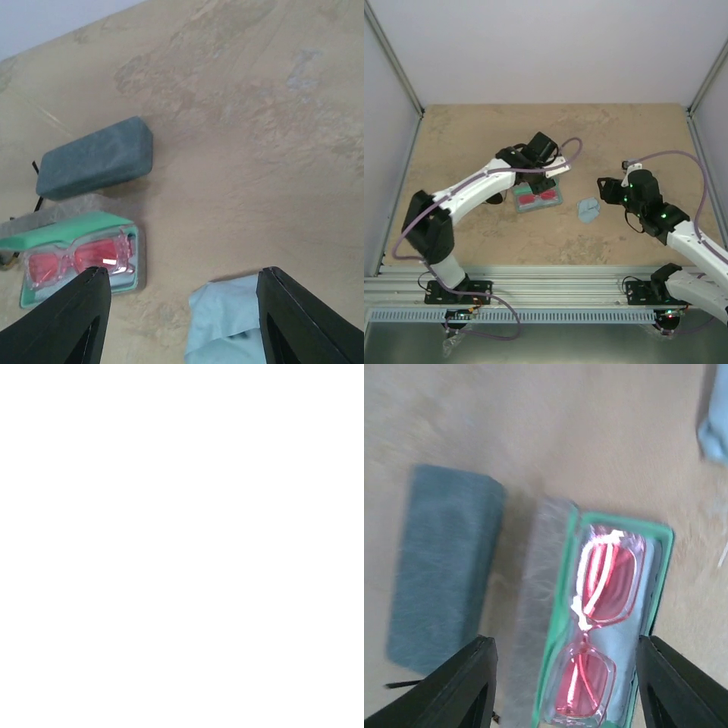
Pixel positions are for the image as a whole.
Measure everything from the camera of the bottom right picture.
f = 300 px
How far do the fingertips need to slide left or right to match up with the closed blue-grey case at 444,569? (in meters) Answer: 0.089m to the left to line up with the closed blue-grey case at 444,569.
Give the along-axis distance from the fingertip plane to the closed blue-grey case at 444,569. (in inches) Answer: Roughly 4.6in ahead of the tips.
